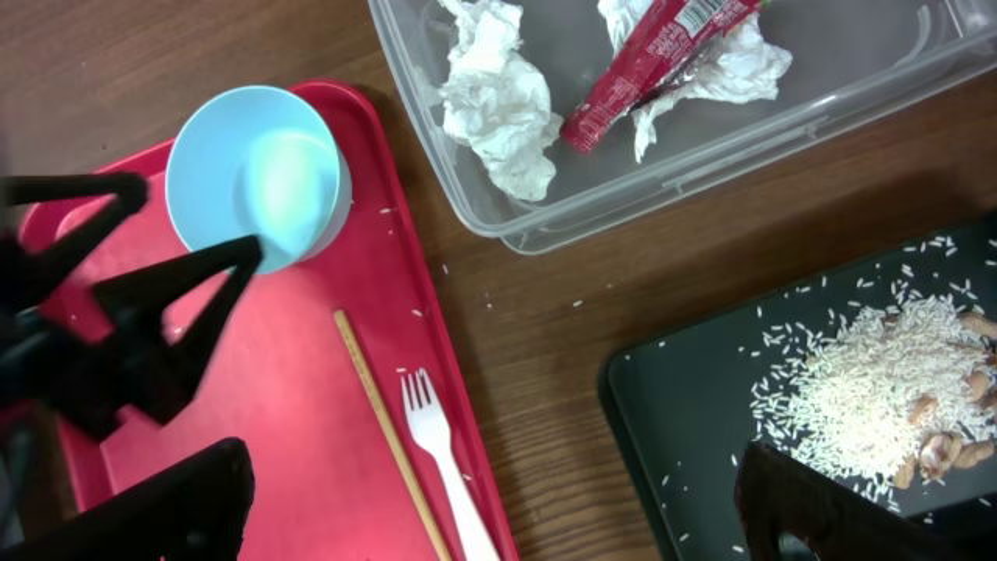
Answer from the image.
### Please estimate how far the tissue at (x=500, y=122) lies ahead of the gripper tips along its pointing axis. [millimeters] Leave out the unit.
233

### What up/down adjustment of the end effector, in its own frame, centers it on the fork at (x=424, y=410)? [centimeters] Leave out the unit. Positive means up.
-14.4

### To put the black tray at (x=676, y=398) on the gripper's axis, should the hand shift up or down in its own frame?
down

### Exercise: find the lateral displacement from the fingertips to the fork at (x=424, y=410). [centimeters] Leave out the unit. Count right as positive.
-4.7

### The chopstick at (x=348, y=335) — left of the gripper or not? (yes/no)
Yes.

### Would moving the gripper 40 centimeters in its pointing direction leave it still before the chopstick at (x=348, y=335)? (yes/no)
No.

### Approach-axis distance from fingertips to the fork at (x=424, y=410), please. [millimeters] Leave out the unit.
193

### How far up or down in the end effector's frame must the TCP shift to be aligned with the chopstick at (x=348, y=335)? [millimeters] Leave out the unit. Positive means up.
-107

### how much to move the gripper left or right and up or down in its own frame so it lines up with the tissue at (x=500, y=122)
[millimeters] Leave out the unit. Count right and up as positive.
+2, +32

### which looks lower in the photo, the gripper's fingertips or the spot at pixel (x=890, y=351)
The gripper's fingertips.

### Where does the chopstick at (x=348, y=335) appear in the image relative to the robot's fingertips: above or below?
Above.

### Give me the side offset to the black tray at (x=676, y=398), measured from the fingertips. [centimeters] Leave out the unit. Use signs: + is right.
+11.3

